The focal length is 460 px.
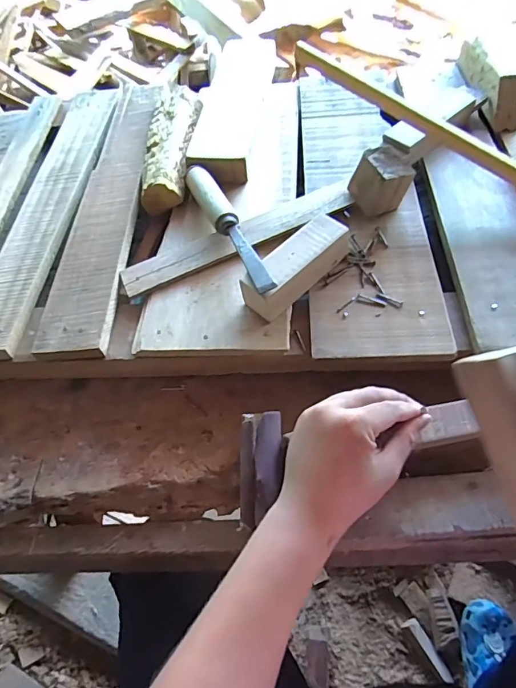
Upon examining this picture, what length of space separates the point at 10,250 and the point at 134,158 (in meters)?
0.191

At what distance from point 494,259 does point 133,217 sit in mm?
400

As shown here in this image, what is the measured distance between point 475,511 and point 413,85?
0.563m

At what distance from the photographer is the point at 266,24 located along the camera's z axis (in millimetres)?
1395

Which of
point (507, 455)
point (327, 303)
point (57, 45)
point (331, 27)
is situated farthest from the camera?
point (57, 45)

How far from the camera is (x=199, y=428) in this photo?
17.74 inches

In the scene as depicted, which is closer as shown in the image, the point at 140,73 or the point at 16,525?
the point at 16,525

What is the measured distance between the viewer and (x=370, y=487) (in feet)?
1.109

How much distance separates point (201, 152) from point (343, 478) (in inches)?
16.31

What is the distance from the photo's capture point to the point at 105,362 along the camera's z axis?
1.501ft

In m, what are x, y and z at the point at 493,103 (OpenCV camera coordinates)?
(0.294, -0.300, 0.572)

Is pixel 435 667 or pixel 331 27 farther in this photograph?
pixel 331 27

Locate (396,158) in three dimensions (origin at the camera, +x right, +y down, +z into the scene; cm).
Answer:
(14.6, -19.5, 48.3)

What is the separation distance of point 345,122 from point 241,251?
0.295 metres

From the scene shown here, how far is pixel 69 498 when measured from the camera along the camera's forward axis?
1.395 feet

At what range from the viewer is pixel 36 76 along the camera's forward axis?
4.848ft

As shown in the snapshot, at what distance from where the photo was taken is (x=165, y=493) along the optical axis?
425 millimetres

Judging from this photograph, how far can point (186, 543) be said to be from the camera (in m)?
0.416

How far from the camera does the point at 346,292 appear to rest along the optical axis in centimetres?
45.7

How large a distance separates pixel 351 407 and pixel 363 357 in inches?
3.27

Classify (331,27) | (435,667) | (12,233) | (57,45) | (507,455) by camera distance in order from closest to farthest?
(507,455), (12,233), (435,667), (331,27), (57,45)

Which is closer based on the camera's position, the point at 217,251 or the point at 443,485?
the point at 443,485

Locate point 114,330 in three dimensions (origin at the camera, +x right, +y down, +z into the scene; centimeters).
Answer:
(-14.7, -1.4, 47.1)
